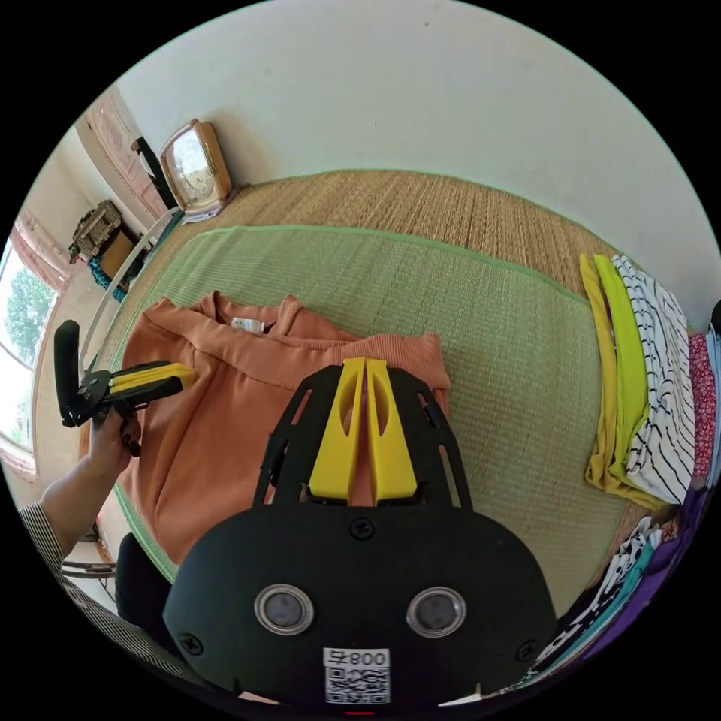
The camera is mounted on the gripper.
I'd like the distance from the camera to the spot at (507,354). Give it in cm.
20.6 cm from the camera.
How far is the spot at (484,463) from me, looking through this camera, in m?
0.174 m.
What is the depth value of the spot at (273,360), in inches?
Close to 9.3 in.
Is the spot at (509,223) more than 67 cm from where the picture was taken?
No
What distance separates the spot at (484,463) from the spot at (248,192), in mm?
900 mm
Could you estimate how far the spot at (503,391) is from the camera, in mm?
Somewhere near 194 mm.
